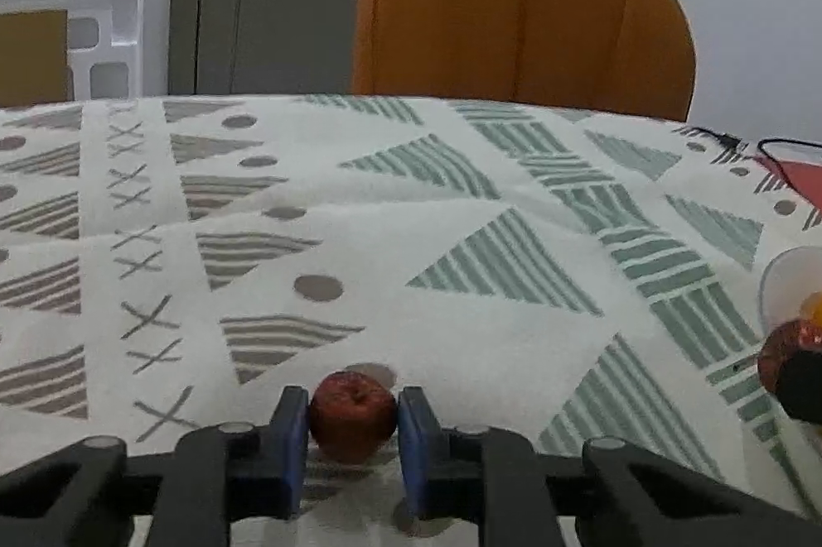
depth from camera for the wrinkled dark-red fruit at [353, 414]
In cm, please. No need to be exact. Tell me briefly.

Roughly 14 centimetres from the viewpoint.

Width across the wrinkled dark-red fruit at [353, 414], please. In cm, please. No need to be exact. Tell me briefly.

Close to 2 centimetres.

